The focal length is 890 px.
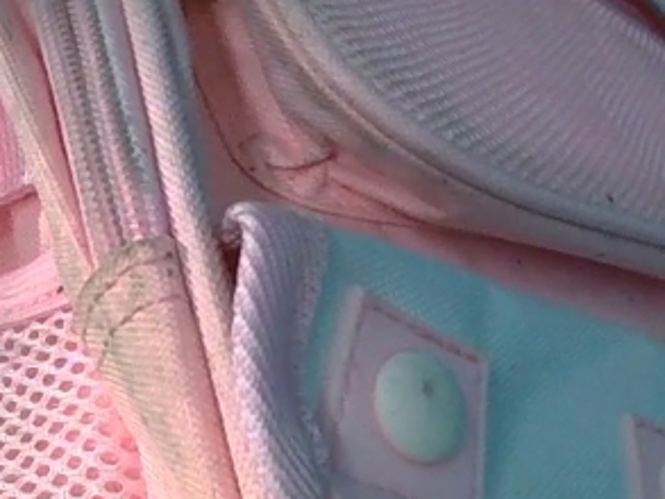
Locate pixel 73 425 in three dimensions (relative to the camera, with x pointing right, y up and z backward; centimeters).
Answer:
(-3.6, -2.5, -12.1)

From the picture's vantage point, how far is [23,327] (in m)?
0.13

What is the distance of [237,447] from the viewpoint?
0.331 ft

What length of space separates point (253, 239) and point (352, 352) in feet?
0.07

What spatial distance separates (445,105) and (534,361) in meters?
0.05

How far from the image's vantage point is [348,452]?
0.11 metres

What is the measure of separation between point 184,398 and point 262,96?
0.06 meters

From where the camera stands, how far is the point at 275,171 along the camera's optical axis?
0.14 meters

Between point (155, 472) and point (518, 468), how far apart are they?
5.4cm

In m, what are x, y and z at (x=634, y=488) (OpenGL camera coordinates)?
(0.050, -0.040, -0.148)

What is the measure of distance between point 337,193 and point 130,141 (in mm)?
41

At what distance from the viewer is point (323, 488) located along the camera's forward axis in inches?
3.94

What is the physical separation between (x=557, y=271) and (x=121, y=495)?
99 millimetres

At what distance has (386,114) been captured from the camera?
5.63 inches

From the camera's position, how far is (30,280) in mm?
130

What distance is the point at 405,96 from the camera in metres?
0.15

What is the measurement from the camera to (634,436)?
155 millimetres

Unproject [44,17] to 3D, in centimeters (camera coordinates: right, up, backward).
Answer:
(-4.1, 3.3, -12.5)
